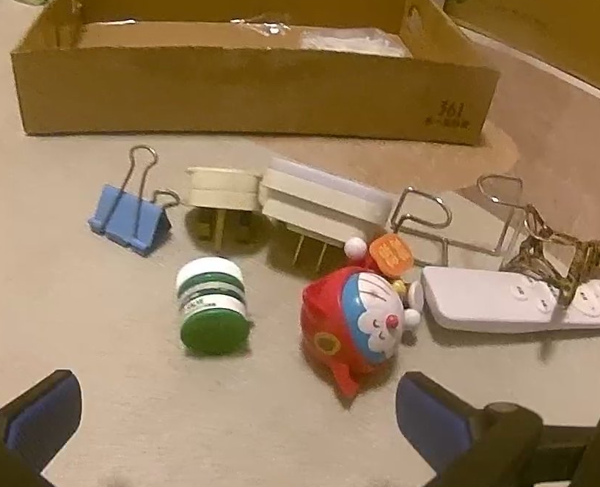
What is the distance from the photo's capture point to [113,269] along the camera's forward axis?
264 millimetres

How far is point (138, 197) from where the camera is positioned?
0.273m

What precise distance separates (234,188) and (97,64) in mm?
135

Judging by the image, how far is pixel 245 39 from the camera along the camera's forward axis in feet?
1.580

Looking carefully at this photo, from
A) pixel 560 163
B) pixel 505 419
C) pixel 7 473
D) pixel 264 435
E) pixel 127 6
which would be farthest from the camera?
pixel 127 6

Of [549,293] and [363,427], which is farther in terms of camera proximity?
[549,293]

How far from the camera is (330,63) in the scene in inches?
13.16

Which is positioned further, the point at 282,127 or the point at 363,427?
the point at 282,127

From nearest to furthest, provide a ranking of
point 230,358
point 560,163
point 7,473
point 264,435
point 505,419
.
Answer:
point 7,473 < point 505,419 < point 264,435 < point 230,358 < point 560,163

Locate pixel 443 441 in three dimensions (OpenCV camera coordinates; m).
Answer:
(0.032, 0.042, 0.110)

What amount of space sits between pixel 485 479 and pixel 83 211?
0.270 meters

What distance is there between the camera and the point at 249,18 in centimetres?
50.7

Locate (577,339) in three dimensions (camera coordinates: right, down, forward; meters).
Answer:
(0.154, 0.052, 0.271)

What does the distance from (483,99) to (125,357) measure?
296 mm

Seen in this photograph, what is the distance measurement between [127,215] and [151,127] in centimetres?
9.8

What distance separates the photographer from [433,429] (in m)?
0.115

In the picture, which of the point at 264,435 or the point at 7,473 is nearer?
the point at 7,473

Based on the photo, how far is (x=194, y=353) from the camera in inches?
9.29

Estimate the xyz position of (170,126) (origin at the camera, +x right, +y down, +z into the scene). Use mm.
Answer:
(-85, -78, 352)

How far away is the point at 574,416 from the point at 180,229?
22.7cm

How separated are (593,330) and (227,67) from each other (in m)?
0.269

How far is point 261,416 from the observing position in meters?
0.217

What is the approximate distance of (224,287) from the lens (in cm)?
23.0
